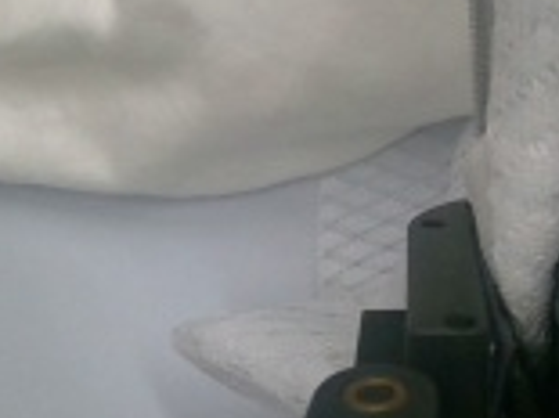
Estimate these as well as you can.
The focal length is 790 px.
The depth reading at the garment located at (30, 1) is 19.6 cm.
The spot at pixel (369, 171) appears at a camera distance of 17.8 cm.
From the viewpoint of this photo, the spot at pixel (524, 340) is 8.6 cm away.
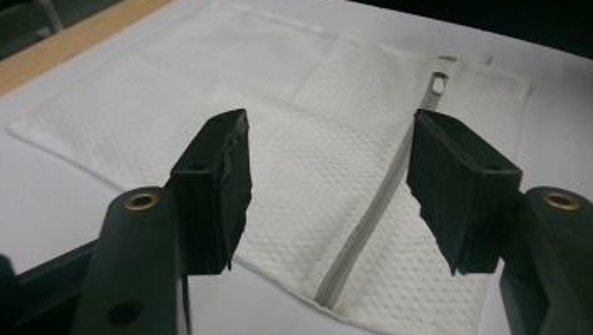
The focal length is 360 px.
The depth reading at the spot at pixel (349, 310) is 21.1 cm.
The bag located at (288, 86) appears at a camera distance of 35.0 cm.
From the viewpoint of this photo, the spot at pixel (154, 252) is 6.2 cm away.
